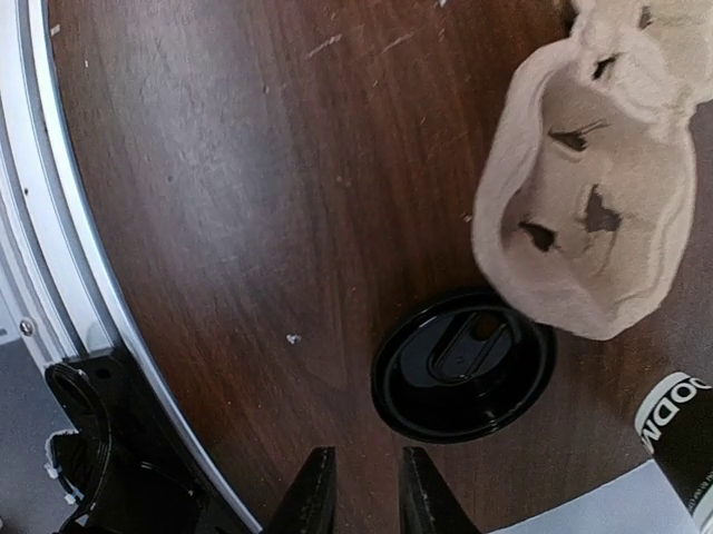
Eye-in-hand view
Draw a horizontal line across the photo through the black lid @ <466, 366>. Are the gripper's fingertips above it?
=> No.
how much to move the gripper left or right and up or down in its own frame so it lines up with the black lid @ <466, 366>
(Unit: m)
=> Shift 0.049 m to the right and 0.029 m down.
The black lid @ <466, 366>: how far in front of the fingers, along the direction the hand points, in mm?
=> Still 79 mm.
